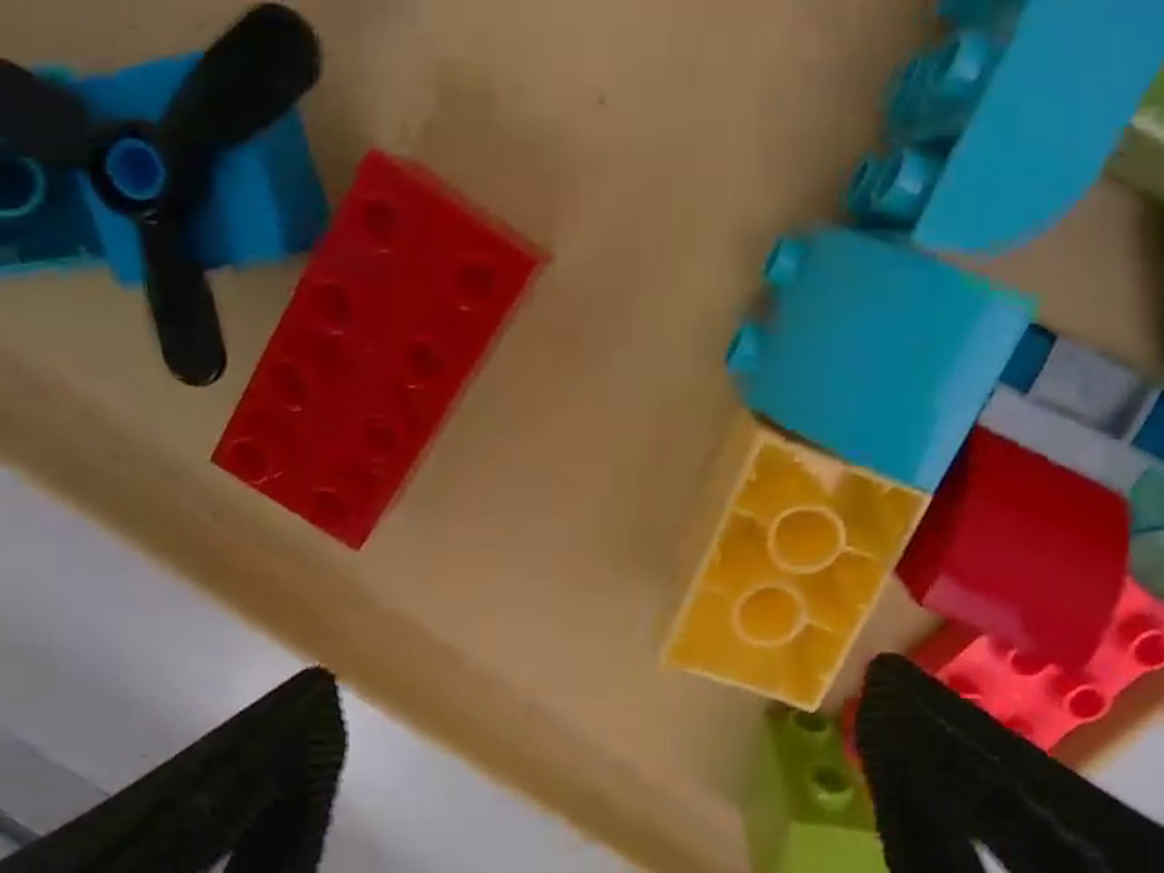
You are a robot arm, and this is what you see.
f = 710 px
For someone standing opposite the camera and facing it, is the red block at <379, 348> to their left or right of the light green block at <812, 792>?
right
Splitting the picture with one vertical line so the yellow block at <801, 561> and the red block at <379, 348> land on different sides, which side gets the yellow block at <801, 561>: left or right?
right
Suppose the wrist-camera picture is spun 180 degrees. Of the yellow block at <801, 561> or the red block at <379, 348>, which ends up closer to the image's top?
the yellow block
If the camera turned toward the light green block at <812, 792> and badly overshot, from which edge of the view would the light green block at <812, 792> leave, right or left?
left
